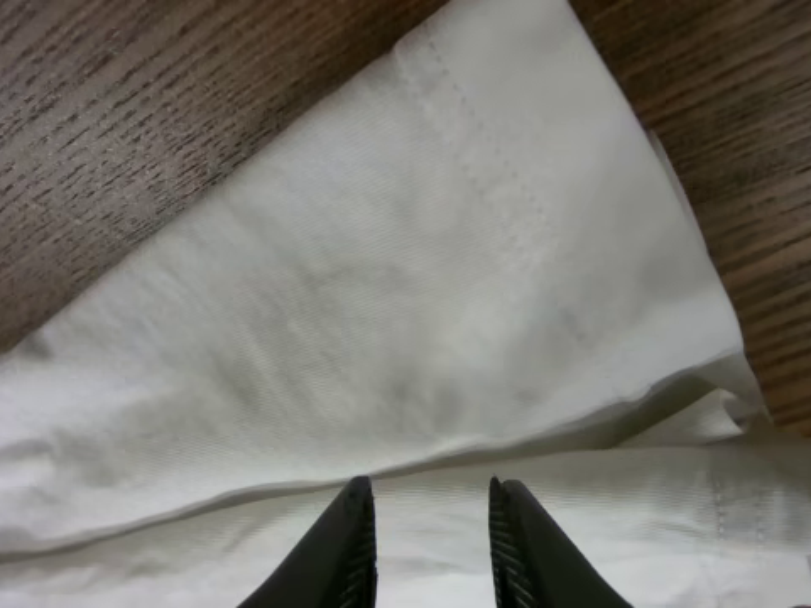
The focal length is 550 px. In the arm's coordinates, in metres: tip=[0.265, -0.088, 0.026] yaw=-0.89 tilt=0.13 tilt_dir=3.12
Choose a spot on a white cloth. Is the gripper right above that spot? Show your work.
White cloth: pixel (433, 287)
Going straight down, the gripper lands at: (457, 383)
Error right in the picture ≈ -0.005 m
Error up in the picture ≈ 0.024 m
Picture right, in the arm's axes = (cos(yaw), sin(yaw)) = (cos(-0.89), sin(-0.89)) = (0.629, -0.777)
Picture up, in the arm's axes = (-sin(yaw), cos(yaw)) = (0.777, 0.629)
Move = error right * picture right + error up * picture up = -0.005 * (0.629, -0.777) + 0.024 * (0.777, 0.629) = (0.016, 0.019) m
New position = tip + move = (0.265, -0.088) + (0.016, 0.019) = (0.281, -0.069) m
Length of the move = sqrt(0.016^2 + 0.019^2) = 0.025 m
Lined up (within 0.02 m)? 0.025 >= 0.02, so no
